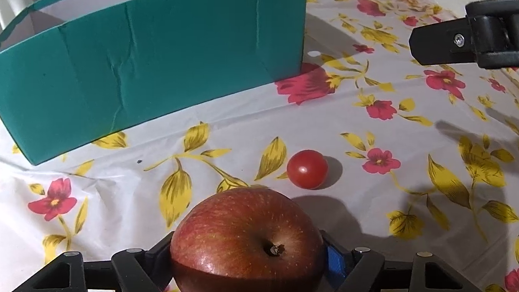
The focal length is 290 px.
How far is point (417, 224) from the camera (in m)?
0.170
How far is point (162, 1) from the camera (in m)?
0.171
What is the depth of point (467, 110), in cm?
25.9
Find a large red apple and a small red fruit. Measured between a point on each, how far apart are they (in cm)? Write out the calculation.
Large red apple: at (246, 251), depth: about 10.1 cm
Small red fruit: at (306, 168), depth: about 18.0 cm
Difference across the image: about 4.8 cm
Depth difference = 18.0 - 10.1 = 7.9 cm
Distance = sqrt(difference across the image^2 + depth difference^2) = sqrt(4.8^2 + 7.9^2) = 9.2 cm
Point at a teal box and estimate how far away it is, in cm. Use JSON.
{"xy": [119, 50], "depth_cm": 18.2}
